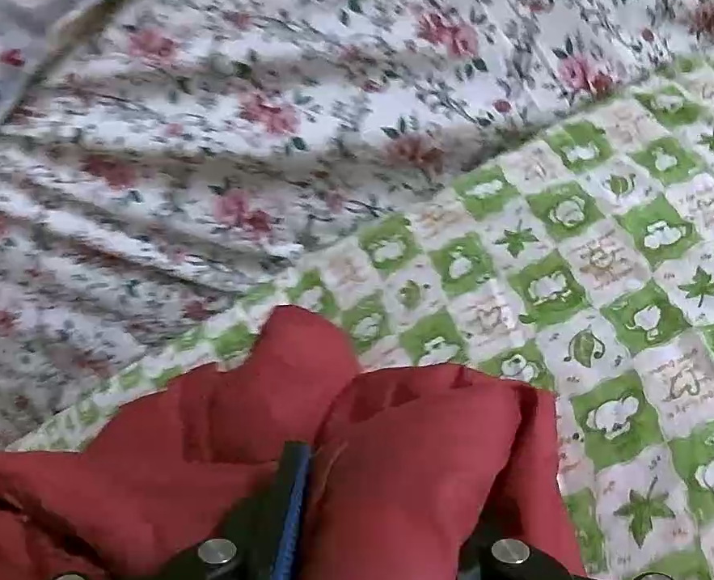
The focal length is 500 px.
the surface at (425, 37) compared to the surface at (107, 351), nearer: the surface at (425, 37)
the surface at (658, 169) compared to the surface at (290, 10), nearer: the surface at (658, 169)
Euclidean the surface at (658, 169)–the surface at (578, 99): 9.0 cm
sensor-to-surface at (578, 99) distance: 33.3 cm
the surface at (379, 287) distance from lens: 36.6 cm
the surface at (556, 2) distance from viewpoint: 31.4 cm
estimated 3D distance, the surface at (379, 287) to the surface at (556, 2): 26.5 cm
